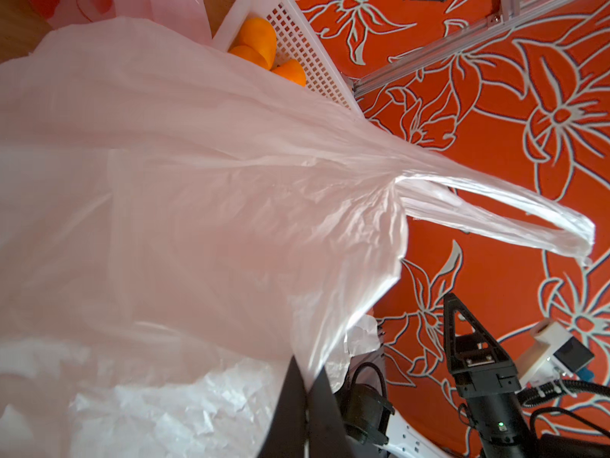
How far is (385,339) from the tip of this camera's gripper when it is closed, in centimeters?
81.4

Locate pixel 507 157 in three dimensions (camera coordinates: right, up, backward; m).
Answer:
(0.481, 0.159, -0.603)

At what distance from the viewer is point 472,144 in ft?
2.125

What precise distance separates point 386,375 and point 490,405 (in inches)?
21.68

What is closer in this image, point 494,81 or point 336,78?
point 336,78

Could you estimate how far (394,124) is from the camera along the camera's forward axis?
77.9 centimetres

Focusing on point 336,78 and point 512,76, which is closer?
point 336,78

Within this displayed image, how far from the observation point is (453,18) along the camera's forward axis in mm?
585

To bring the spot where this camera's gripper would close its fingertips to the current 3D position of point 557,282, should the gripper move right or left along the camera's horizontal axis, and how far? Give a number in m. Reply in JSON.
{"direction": "right", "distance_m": 0.546}

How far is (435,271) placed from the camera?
2.346ft

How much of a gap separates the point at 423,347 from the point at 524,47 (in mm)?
747

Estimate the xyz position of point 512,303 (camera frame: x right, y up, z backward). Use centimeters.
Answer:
(49.1, -16.5, -60.7)

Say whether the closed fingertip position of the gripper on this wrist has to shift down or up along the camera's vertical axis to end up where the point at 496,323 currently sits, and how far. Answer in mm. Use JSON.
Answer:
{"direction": "down", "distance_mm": 168}

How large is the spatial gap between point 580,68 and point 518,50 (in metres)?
0.124

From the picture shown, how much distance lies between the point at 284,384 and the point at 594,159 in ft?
2.487

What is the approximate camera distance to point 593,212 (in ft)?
1.701

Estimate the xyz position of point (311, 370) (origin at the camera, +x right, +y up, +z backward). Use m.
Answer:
(0.002, -0.043, -0.084)

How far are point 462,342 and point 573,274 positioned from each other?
16.08 inches

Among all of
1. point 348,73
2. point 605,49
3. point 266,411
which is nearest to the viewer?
point 266,411

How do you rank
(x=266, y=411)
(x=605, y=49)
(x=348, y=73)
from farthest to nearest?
(x=348, y=73), (x=605, y=49), (x=266, y=411)

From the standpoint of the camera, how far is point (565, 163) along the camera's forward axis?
541 millimetres

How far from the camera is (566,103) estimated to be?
0.536 m

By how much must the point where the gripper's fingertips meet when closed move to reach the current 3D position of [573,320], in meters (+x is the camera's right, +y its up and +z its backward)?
(0.565, -0.133, -0.445)

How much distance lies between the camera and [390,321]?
80.5 centimetres

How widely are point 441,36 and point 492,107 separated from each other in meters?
0.212

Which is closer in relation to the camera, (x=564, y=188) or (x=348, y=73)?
(x=564, y=188)

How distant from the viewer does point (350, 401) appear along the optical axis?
1.742 ft
